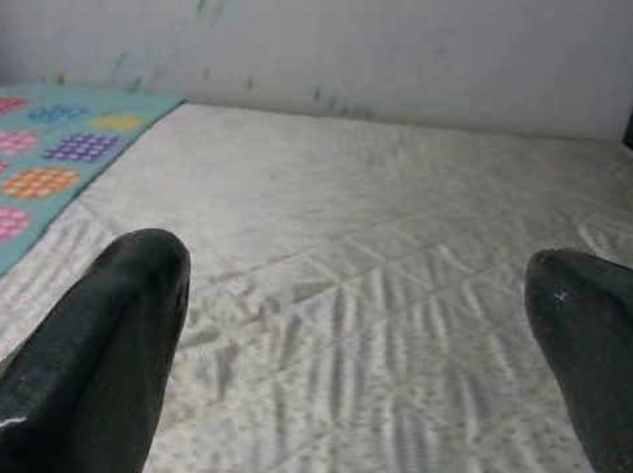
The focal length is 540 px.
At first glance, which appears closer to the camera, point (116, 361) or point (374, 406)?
point (116, 361)

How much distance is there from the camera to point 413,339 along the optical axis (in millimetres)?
670

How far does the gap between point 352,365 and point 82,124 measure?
93.8 centimetres

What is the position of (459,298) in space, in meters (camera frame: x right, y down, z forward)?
(0.205, 0.089, 0.756)

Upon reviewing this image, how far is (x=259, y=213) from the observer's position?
932mm

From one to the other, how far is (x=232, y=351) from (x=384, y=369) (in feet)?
0.591

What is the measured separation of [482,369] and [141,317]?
617 millimetres

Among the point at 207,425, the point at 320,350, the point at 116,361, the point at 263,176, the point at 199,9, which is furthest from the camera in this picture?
the point at 199,9

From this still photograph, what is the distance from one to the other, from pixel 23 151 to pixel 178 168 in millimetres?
313

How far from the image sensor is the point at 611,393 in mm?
73

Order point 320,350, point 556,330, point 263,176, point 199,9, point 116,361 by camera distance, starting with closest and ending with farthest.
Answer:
point 116,361, point 556,330, point 320,350, point 263,176, point 199,9

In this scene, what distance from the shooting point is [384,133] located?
135.8cm

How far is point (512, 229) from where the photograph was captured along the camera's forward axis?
956 mm

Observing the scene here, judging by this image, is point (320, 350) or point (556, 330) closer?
point (556, 330)

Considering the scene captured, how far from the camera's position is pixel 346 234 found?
88.9 cm

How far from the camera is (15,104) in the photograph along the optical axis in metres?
1.289

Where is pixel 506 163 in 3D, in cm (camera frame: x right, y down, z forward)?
(44.5, -17.1, 123.6)

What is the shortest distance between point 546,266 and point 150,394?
0.231ft

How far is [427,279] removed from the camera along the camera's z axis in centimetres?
79.3

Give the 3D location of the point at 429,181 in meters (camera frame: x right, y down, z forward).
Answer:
(0.238, -0.114, 1.111)

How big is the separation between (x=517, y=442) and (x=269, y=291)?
36.1cm

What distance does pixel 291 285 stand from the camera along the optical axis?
0.751 metres

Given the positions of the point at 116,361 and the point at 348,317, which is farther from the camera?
the point at 348,317
